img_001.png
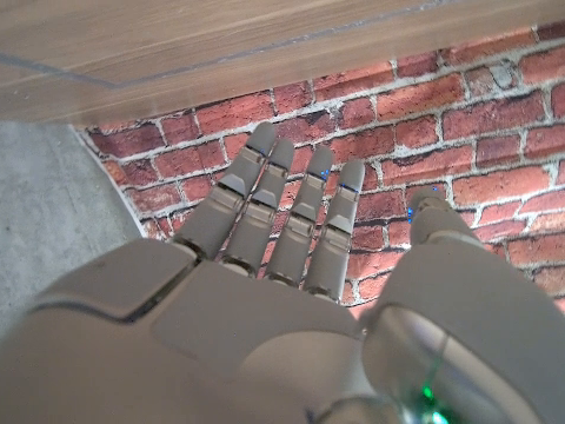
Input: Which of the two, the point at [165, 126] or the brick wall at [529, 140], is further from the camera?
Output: The point at [165, 126]
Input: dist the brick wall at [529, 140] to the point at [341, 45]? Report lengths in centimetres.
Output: 44.6 cm
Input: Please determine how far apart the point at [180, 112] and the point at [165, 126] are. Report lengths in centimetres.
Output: 5.1 cm
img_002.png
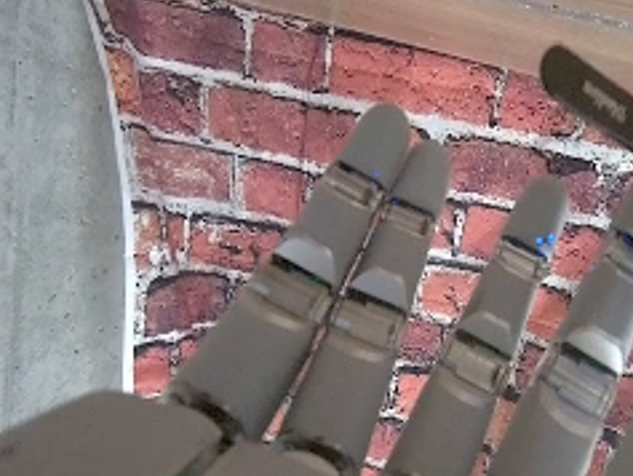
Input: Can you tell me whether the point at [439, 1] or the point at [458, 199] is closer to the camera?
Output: The point at [439, 1]
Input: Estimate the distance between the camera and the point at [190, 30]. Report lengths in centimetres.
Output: 75.9 cm
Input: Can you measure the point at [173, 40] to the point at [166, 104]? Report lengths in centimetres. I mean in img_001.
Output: 29.8 cm
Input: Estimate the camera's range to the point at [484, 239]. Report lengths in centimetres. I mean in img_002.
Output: 68.2 cm
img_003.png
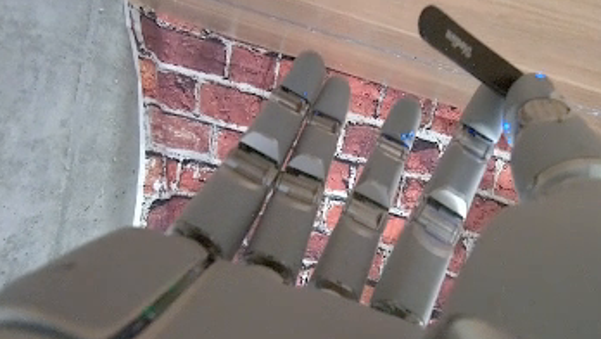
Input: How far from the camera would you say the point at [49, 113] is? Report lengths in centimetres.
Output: 57.8 cm
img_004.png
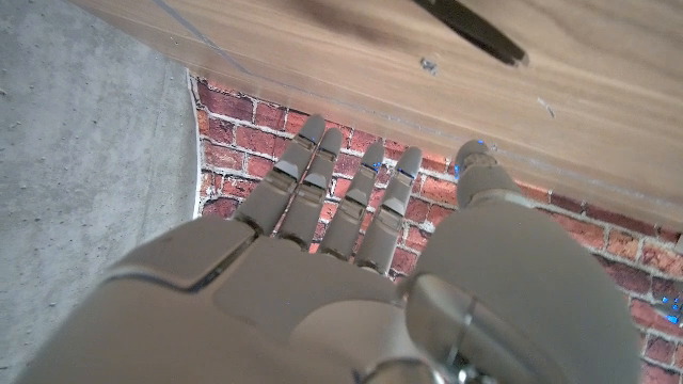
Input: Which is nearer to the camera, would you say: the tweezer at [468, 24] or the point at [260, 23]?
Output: The tweezer at [468, 24]
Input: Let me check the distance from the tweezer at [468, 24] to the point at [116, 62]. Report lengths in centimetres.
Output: 55.7 cm
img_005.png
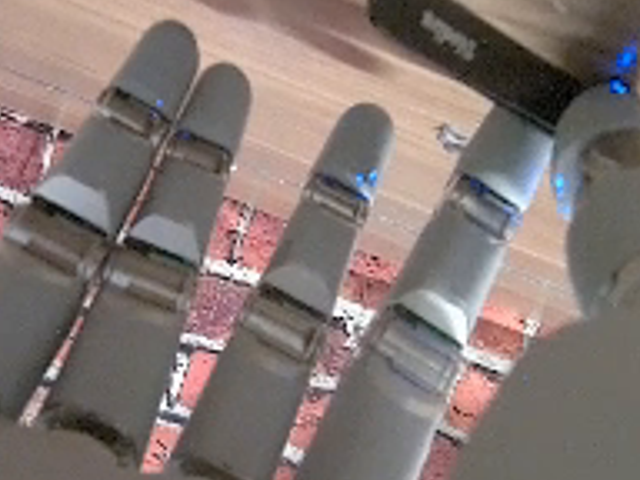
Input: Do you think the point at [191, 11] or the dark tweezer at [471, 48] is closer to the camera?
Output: The dark tweezer at [471, 48]
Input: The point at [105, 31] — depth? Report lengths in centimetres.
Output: 24.2 cm
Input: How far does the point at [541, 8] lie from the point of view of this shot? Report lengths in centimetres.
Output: 12.1 cm
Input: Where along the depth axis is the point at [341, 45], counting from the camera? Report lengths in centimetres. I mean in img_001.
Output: 39.5 cm
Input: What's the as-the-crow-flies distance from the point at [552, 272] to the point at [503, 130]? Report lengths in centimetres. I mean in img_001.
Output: 35.7 cm
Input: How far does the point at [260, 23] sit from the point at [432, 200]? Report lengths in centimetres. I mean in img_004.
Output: 57.6 cm
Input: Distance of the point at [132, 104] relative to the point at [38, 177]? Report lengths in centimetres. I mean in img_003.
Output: 16.0 cm
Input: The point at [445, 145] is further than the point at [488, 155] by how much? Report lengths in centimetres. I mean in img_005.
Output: 7.2 cm
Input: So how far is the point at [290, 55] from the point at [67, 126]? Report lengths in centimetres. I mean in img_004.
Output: 39.0 cm
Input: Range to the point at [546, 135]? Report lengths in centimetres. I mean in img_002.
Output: 64.2 cm
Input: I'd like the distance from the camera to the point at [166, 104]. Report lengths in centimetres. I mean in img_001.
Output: 54.9 cm
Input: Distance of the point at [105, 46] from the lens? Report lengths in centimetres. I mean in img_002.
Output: 67.8 cm
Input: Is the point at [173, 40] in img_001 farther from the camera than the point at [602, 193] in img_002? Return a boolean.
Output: False
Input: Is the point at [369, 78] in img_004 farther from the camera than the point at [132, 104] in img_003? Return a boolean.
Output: False
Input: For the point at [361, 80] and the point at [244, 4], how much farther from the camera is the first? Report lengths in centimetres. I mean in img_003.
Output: 25.2 cm
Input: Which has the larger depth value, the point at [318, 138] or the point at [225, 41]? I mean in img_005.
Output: The point at [318, 138]
